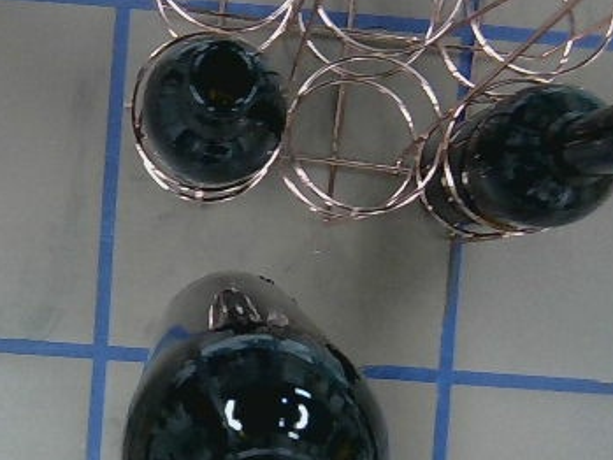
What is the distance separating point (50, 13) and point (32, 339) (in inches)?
8.63

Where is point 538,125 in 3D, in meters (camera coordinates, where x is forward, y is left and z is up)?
(0.405, -0.110, 0.049)

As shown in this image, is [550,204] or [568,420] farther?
[568,420]

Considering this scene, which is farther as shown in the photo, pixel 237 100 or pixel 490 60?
pixel 490 60

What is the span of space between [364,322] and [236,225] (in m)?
0.110

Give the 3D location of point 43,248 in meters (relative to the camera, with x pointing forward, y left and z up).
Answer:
(0.534, 0.177, -0.012)

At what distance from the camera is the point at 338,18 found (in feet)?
1.865

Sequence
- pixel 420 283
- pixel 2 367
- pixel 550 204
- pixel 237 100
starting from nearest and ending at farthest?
pixel 237 100 → pixel 550 204 → pixel 2 367 → pixel 420 283

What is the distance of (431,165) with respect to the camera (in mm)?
498

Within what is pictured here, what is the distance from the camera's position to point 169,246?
54.5 cm

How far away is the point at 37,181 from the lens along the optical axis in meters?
0.536

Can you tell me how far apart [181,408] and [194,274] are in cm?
35.4

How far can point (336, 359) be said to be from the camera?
0.713 ft

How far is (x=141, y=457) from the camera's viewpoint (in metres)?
0.199

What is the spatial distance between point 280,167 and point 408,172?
86 mm

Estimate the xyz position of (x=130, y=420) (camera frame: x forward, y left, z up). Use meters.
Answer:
(0.208, 0.046, -0.050)

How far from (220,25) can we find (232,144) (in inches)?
7.98

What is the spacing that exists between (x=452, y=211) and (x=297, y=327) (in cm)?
30.0

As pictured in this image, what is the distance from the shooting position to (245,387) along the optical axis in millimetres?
195

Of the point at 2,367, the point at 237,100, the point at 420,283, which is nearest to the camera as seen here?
the point at 237,100

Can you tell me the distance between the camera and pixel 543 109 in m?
0.408

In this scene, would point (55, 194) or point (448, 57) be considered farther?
point (448, 57)

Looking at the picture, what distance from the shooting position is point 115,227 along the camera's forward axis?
541 mm
